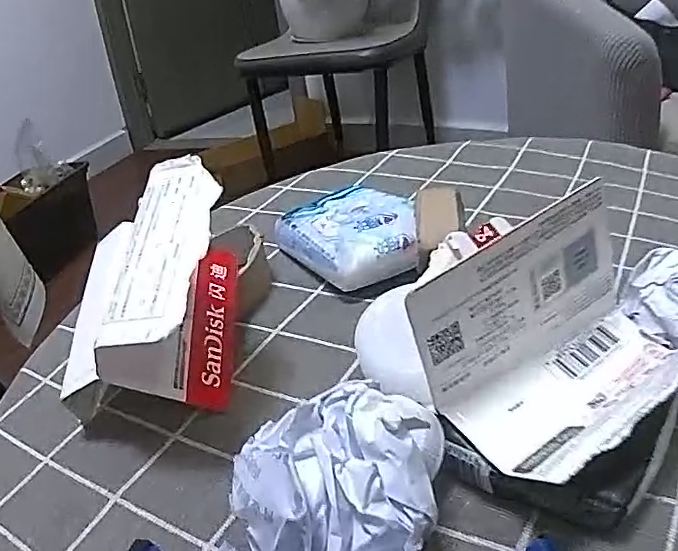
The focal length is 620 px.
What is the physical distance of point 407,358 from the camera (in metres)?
0.18

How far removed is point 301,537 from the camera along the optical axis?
13.0 centimetres

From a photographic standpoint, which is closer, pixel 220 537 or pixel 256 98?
pixel 220 537

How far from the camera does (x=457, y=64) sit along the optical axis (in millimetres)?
1677

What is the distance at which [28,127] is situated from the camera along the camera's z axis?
1.49 meters

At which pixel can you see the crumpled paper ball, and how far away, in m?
(337,496), 0.129 m

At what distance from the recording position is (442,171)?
0.38 metres

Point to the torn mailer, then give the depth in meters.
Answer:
(532, 336), 0.179 meters

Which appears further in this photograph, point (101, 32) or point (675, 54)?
point (101, 32)

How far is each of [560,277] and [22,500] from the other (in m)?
0.20

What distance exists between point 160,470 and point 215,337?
0.06 m

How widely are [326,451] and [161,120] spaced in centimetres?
259.0

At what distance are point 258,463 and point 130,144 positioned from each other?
99.36 inches

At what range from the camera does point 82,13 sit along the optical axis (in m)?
2.10

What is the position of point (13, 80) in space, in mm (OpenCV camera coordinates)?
(-1132, -733, 1885)

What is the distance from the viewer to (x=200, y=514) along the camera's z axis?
174 millimetres

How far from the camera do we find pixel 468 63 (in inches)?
65.30

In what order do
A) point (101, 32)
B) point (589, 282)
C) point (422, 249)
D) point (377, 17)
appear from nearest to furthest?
point (589, 282), point (422, 249), point (377, 17), point (101, 32)

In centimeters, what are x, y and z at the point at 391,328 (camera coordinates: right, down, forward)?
(1.6, 1.6, 18.8)
